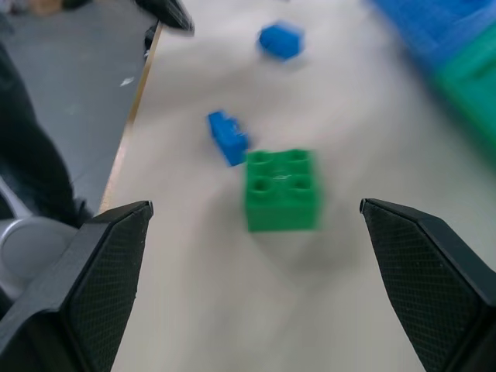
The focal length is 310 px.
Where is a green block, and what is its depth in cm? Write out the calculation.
Position in the image: (282, 188)
Edge pixels: (280, 152), (282, 230)
Size in the image = sqrt((282 - 280)**2 + (230 - 152)**2) = 78 px
Actual size ~ 3.7 cm
Distance from the camera = focal length * actual size / size in the image = 310 * 3.7 / 78 = 14.7 cm
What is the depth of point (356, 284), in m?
0.121
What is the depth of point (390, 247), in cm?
8.5
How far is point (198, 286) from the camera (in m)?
0.129
